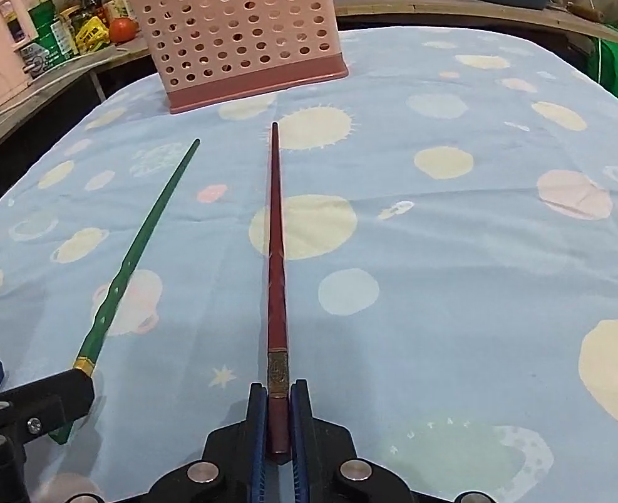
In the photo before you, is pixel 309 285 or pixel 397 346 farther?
pixel 309 285

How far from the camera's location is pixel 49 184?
315 mm

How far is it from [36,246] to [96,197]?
0.060 metres

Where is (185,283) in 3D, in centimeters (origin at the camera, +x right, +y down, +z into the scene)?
(-5.8, 1.4, 17.5)

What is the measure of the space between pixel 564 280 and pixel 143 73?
0.852m

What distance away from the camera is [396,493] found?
64 mm

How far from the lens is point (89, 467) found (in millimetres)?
111

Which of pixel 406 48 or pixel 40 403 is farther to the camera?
pixel 406 48

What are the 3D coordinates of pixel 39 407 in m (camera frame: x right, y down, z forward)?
(-0.085, 0.047, 0.094)

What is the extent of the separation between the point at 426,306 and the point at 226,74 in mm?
304

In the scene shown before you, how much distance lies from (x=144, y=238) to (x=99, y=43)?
3.068 feet

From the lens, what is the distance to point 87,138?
38.9 centimetres

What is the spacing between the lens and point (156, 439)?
11.8cm

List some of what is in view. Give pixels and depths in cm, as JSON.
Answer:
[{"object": "red chopstick", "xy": [276, 256], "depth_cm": 17.3}, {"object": "pink basket", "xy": [240, 30], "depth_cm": 31.4}]

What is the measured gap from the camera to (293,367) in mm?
133

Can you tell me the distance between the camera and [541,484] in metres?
0.086

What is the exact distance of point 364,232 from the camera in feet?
0.588

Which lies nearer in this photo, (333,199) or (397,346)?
(397,346)
